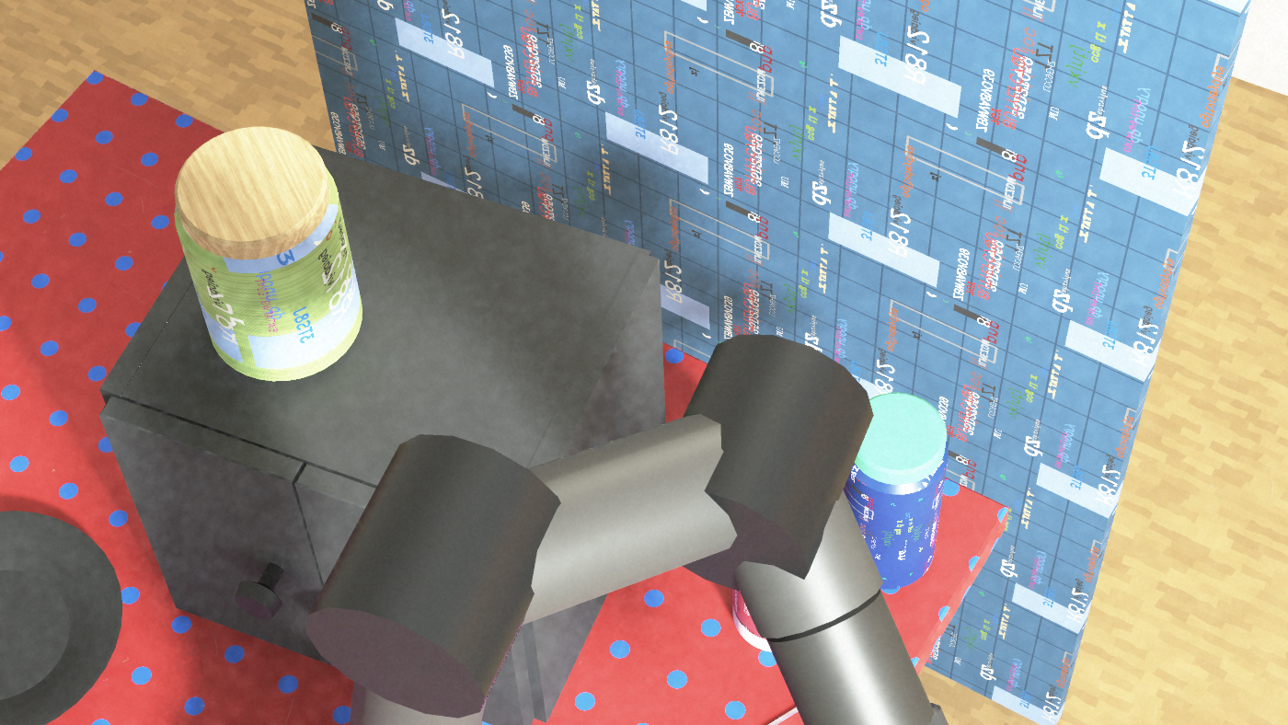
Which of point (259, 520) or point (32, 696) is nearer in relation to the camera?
point (259, 520)

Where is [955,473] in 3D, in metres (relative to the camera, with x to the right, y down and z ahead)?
(0.260, 0.093, 2.010)

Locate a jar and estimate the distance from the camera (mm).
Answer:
(268, 253), 1227 mm

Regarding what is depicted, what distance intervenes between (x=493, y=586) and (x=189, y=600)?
1.928ft

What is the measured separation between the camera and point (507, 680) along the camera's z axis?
54.56 inches

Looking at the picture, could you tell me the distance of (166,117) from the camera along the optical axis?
1726mm

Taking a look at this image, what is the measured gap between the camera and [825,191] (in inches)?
71.09

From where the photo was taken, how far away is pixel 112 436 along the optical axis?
133.1 centimetres

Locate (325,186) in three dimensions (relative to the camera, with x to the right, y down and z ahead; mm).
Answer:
(-164, -91, 1239)

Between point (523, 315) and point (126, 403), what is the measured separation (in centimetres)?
22.3

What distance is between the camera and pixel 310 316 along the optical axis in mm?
1277

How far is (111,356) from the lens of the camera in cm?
161.1

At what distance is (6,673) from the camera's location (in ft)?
4.845

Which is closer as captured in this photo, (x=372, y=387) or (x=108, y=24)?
(x=372, y=387)

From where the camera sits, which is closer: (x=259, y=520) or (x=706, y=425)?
(x=706, y=425)

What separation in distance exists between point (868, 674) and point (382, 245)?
1.512ft

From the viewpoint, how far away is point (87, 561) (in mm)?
1507

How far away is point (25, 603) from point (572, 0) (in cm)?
61.1
